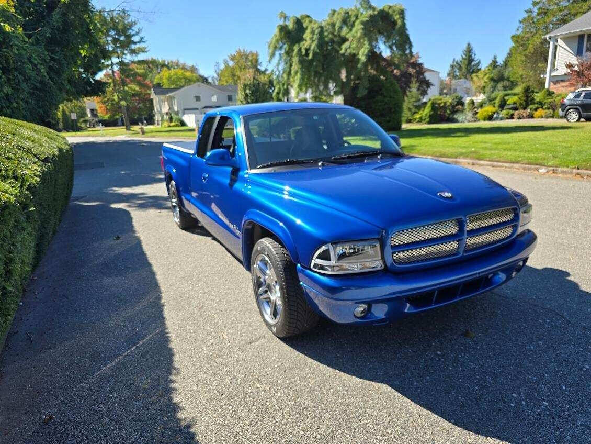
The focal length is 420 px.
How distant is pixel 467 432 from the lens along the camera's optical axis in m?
2.40

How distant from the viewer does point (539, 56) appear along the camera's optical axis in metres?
44.1

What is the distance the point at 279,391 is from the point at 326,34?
71.2 ft

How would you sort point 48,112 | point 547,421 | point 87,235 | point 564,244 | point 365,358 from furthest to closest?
1. point 48,112
2. point 87,235
3. point 564,244
4. point 365,358
5. point 547,421

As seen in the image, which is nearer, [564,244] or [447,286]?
[447,286]

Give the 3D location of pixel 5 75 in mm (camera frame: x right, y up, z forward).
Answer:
(-10616, 5351, 15508)

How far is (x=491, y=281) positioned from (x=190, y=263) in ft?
11.6

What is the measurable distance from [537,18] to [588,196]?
5022 centimetres

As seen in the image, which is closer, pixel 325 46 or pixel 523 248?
pixel 523 248

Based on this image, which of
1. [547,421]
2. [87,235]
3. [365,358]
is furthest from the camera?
[87,235]

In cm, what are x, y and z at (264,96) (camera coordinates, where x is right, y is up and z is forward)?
(-265, 1088, 3666)

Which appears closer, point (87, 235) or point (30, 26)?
point (87, 235)

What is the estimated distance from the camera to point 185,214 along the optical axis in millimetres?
6531

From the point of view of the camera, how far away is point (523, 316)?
3566 millimetres

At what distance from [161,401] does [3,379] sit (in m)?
1.33

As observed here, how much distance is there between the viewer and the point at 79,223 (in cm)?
759

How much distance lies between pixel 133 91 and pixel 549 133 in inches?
2073

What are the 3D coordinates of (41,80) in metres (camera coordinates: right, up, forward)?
(-10.68, 5.95, 17.81)

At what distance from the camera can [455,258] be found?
2.91m

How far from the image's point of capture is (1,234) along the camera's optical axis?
3250 millimetres

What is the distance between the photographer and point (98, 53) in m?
24.4

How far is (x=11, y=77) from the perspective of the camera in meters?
15.6

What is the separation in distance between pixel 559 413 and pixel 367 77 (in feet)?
71.3
